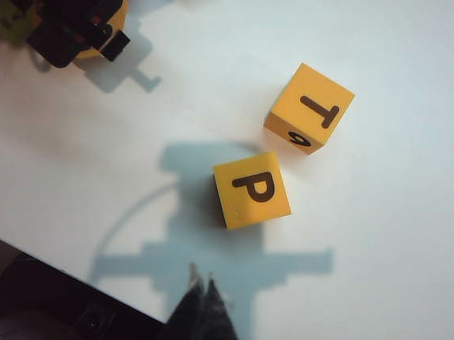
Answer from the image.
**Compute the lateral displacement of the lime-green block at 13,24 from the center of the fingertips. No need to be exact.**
left 19 cm

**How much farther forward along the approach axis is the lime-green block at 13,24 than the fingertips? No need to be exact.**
26 cm

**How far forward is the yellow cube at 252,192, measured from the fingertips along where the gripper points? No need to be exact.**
15 cm

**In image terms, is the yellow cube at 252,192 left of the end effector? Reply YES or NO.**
NO

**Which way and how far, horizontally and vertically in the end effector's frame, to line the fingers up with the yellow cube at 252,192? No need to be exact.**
right 2 cm and down 9 cm

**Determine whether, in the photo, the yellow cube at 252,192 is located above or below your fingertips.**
above

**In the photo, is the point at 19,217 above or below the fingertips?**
above

